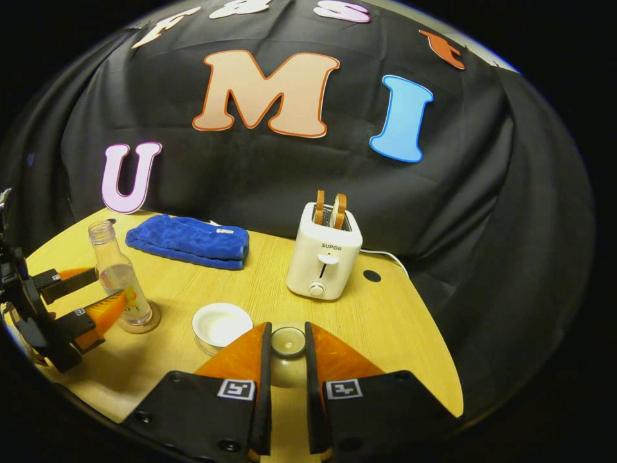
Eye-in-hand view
d(the white toaster at pixel [324, 260], the spot at pixel [353, 292]): 0.18 m
the teacup lid at pixel [288, 341] / the spot at pixel [229, 199] distance: 0.60 m
Euclidean distance the spot at pixel [426, 108] to the spot at pixel [291, 226]: 0.62 m
nearer to lens (the white toaster at pixel [324, 260] / the spot at pixel [305, 130]): the white toaster at pixel [324, 260]
nearer to lens (the spot at pixel [427, 292] / the teacup lid at pixel [288, 341]): the teacup lid at pixel [288, 341]
depth reading for the spot at pixel [396, 317]: 0.41 m
